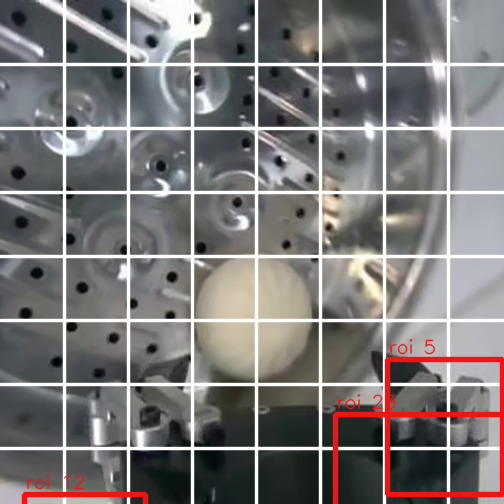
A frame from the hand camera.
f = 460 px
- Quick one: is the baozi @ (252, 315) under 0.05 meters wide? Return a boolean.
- False
